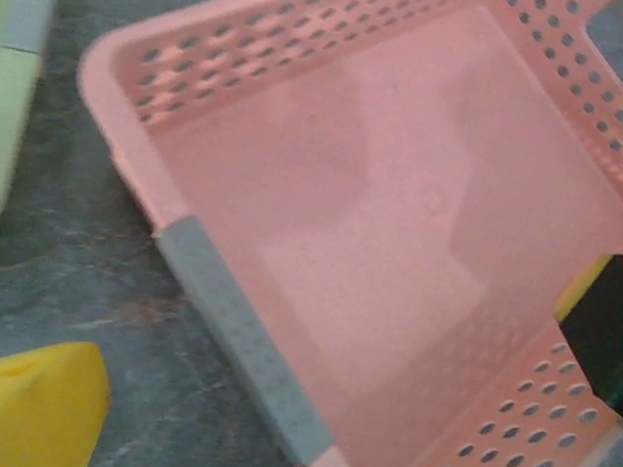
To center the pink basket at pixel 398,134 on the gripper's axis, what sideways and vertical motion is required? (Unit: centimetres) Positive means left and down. -1.4, 4.9
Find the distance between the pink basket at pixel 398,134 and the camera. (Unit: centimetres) 31.2
